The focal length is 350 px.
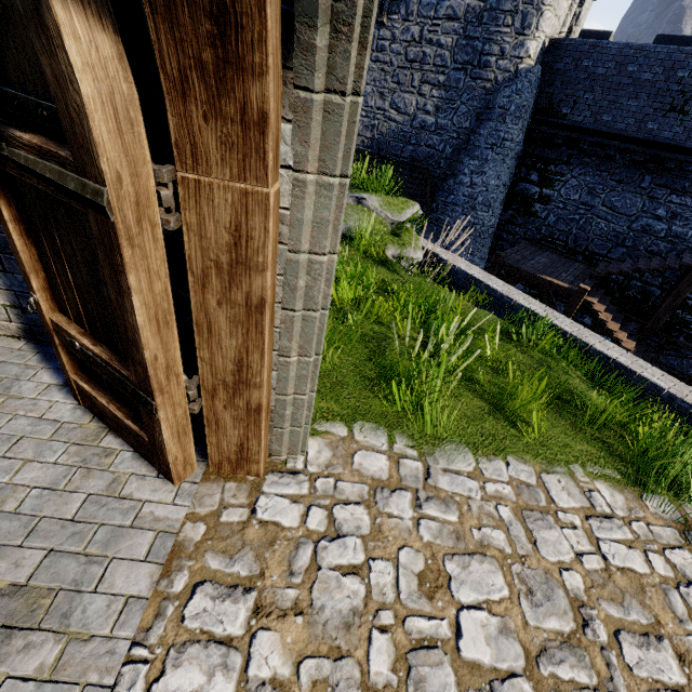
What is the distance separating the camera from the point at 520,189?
16250 mm

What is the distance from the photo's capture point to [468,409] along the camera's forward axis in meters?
3.87

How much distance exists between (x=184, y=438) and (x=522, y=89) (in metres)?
17.0

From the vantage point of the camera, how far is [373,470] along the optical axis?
2998mm

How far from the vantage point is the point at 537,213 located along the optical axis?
16125 mm

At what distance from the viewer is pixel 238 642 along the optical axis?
196 centimetres

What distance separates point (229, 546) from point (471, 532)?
1815mm

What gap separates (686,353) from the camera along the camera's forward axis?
14336mm

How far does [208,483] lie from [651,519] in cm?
386

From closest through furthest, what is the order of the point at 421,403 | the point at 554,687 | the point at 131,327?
the point at 131,327 < the point at 554,687 < the point at 421,403

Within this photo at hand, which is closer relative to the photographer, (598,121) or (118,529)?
(118,529)

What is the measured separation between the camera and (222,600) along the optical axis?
2104mm

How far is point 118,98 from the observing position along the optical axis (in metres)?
1.25

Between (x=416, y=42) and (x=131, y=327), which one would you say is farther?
(x=416, y=42)

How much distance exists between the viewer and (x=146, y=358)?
1832 millimetres

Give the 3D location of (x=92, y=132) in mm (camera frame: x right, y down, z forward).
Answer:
(-902, -760, 1231)

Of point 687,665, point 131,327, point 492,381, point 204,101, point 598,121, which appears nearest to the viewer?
point 204,101

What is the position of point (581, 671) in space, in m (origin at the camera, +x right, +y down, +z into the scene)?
(1.44, 2.00, 2.12)

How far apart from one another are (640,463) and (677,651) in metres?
1.71

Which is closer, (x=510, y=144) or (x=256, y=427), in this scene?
(x=256, y=427)

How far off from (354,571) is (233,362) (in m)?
1.63

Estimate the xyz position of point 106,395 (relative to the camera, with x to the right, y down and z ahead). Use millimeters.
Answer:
(-1844, 379, 2664)

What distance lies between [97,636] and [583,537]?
3439 mm
